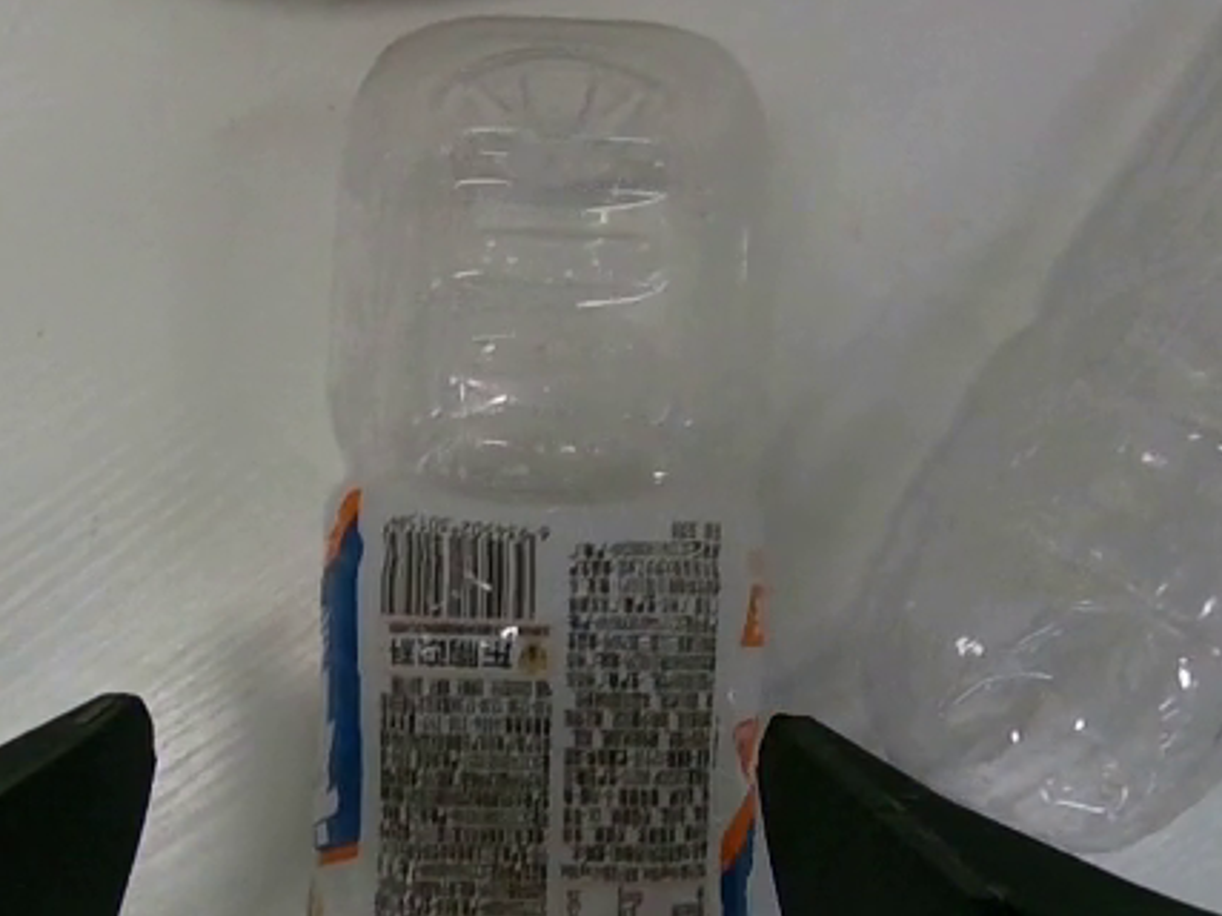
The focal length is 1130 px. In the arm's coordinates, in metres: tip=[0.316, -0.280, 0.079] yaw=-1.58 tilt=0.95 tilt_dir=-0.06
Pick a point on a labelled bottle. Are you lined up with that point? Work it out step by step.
Labelled bottle: pixel (542, 771)
Spot straight below the gripper: (449, 737)
Offset right in the image: about 0.012 m
Offset up in the image: about -0.004 m
Image right, in the arm's axes = (cos(yaw), sin(yaw)) = (cos(-1.58), sin(-1.58)) = (-0.009, -1.000)
Image up, in the arm's axes = (-sin(yaw), cos(yaw)) = (1.000, -0.009)
Move = offset right * image right + offset up * image up = 0.012 * (-0.009, -1.000) + (-0.004) * (1.000, -0.009) = (-0.004, -0.012) m
Goal = tip + move = (0.316, -0.280) + (-0.004, -0.012) = (0.312, -0.292) m
Distance to move = sqrt((-0.004)^2 + (-0.012)^2) = 0.013 m
Lined up (within 0.02 m)? 0.013 < 0.02, so yes
